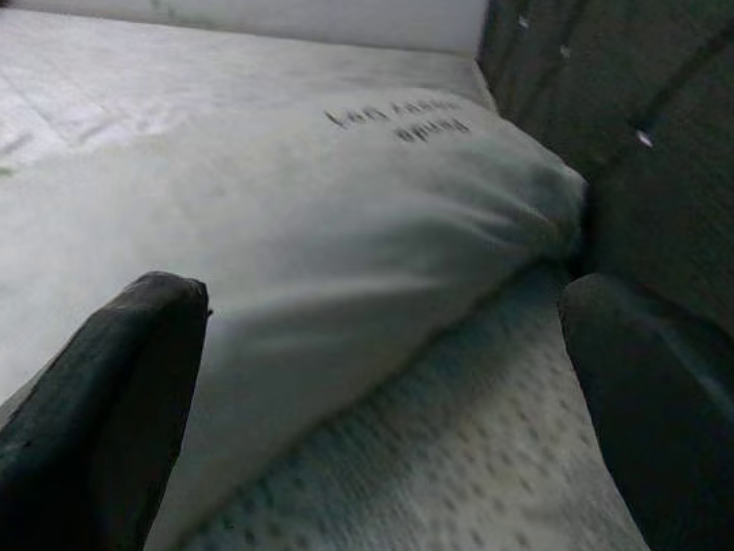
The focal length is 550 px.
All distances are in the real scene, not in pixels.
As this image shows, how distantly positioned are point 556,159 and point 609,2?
0.175m

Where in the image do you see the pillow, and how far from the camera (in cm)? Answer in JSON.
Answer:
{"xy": [247, 234], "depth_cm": 32.7}

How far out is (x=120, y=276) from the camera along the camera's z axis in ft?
0.934

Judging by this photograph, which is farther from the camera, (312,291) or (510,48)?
(510,48)

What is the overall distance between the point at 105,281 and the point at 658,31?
1.517 ft

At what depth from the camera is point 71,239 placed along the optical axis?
30.6 centimetres

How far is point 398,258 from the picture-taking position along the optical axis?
1.230ft

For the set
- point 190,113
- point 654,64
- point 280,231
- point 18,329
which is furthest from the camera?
point 190,113

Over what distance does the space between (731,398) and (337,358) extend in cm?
27.5

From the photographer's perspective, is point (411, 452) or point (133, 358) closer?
point (133, 358)

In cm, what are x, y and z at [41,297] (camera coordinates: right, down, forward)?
(-16.9, 1.2, 27.9)

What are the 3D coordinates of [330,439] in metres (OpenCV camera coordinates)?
(-0.026, 0.114, 0.389)

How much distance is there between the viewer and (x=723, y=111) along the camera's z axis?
0.364 meters

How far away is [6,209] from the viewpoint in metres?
0.340

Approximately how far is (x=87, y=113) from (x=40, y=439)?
919 mm

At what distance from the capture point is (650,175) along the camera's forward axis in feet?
1.465

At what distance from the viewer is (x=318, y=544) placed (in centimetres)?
32.7

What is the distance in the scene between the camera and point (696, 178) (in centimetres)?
38.7
